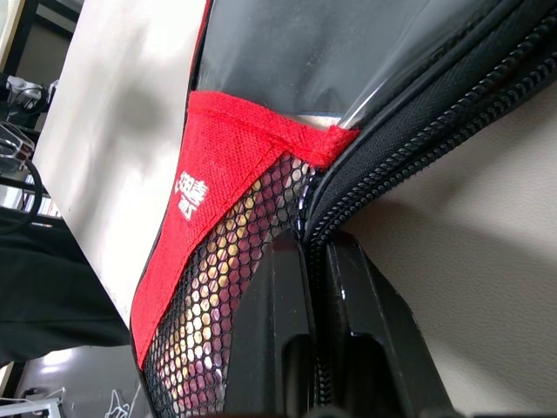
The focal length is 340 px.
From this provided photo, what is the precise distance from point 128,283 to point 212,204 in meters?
0.153

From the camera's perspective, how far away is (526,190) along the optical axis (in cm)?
8.2

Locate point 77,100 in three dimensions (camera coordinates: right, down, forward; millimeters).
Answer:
(-247, -136, 428)

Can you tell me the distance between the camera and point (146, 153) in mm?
257

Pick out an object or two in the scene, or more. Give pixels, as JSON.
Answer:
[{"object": "mesh pocket", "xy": [218, 286]}]

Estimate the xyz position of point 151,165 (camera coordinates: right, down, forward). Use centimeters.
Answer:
(-8.8, -3.1, 24.7)

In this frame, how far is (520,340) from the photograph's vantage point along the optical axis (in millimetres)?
80

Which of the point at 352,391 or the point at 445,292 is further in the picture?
the point at 445,292

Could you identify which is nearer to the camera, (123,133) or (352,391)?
(352,391)

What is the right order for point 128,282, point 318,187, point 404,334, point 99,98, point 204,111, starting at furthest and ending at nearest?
point 99,98 > point 128,282 > point 204,111 > point 318,187 > point 404,334

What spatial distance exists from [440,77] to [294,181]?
4.3cm

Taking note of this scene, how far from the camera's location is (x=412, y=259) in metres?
0.097

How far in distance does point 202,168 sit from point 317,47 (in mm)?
58

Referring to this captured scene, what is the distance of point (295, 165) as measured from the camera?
3.73 inches

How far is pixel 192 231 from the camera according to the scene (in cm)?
12.5

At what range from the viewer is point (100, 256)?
0.278 m

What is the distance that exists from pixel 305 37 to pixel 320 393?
10.9cm

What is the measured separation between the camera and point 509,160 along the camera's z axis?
0.085 metres
